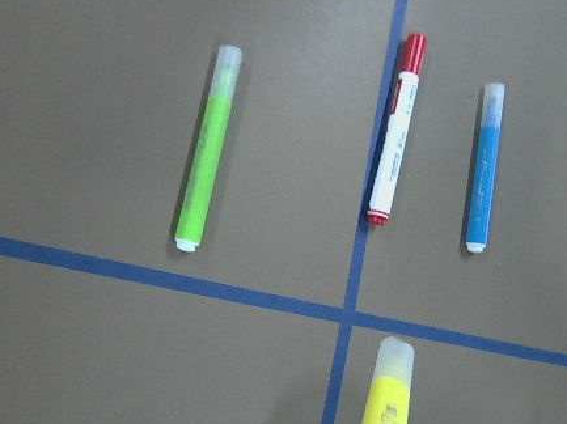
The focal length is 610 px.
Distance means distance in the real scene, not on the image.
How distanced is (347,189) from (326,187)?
0.055ft

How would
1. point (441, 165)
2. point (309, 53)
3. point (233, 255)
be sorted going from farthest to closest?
point (441, 165) → point (309, 53) → point (233, 255)

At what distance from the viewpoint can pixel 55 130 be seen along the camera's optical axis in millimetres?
367

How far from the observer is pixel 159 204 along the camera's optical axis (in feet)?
1.269

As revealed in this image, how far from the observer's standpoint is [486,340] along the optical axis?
1.556ft

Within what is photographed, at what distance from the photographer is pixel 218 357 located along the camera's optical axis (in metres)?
0.394

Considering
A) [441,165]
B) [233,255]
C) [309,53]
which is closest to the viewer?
[233,255]

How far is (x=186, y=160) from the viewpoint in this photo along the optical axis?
1.297 ft

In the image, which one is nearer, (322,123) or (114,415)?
(114,415)

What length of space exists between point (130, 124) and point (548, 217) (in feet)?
1.135

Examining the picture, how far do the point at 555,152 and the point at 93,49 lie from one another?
376 millimetres

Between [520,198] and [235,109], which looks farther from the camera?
[520,198]

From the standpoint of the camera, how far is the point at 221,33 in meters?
0.408

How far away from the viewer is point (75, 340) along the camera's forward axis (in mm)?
364

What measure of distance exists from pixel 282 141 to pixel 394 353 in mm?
197

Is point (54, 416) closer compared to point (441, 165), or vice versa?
point (54, 416)

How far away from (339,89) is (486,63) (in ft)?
0.452

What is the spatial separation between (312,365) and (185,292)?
4.07 inches

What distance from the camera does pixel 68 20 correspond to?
14.70 inches

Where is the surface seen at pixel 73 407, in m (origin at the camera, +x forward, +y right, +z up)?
(0.361, -0.123, -0.115)

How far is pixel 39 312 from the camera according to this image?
35.8cm

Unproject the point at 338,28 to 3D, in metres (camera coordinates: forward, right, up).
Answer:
(0.440, 0.040, 0.133)

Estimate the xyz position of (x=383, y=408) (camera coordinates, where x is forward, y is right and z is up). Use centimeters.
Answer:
(21.8, 3.6, -7.2)
